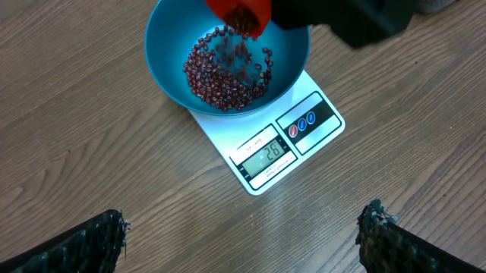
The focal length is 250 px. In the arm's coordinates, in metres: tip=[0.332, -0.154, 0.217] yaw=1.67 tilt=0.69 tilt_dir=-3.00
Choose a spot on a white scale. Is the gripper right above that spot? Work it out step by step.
White scale: pixel (262, 155)
Going straight down, the gripper lands at: (248, 203)
Offset right in the picture ~ 0.016 m
Offset up in the picture ~ 0.060 m
Picture right, in the arm's axes = (cos(yaw), sin(yaw)) = (cos(1.67), sin(1.67)) = (-0.099, 0.995)
Picture up, in the arm's axes = (-sin(yaw), cos(yaw)) = (-0.995, -0.099)
Move = offset right * picture right + offset up * picture up = 0.016 * (-0.099, 0.995) + 0.060 * (-0.995, -0.099) = (-0.061, 0.010) m
Target = tip + move = (0.332, -0.154) + (-0.061, 0.010) = (0.271, -0.144) m
Distance to move = sqrt((-0.061)**2 + 0.010**2) = 0.062 m
Lined up (within 0.02 m)? 0.062 >= 0.02, so no
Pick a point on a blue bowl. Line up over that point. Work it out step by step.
Blue bowl: pixel (171, 45)
Going straight down, the gripper lands at: (248, 203)
Offset right in the picture ~ -0.092 m
Offset up in the picture ~ 0.179 m
Picture right, in the arm's axes = (cos(yaw), sin(yaw)) = (cos(1.67), sin(1.67)) = (-0.099, 0.995)
Picture up, in the arm's axes = (-sin(yaw), cos(yaw)) = (-0.995, -0.099)
Move = offset right * picture right + offset up * picture up = -0.092 * (-0.099, 0.995) + 0.179 * (-0.995, -0.099) = (-0.169, -0.109) m
Target = tip + move = (0.332, -0.154) + (-0.169, -0.109) = (0.163, -0.263) m
Distance to move = sqrt((-0.169)**2 + (-0.109)**2) = 0.201 m
Lined up already (within 0.02 m)? 0.201 >= 0.02, so no
